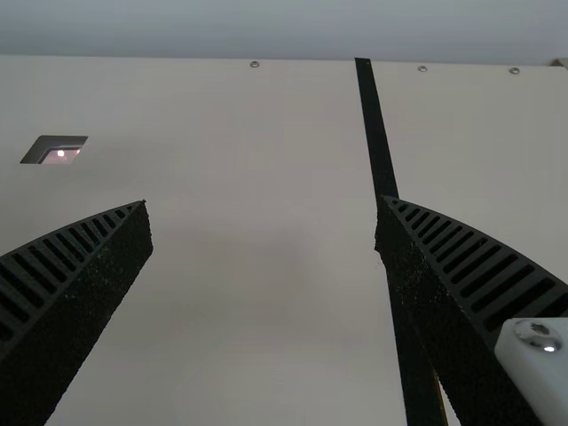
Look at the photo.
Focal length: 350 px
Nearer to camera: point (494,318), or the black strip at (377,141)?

Point (494,318)

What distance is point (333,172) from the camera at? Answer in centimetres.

About 39.5 centimetres

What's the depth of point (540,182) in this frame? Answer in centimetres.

About 39.3 centimetres

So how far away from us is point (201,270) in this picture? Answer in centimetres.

About 31.7 centimetres

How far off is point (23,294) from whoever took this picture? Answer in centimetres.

About 7.6 centimetres

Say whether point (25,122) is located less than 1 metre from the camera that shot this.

Yes

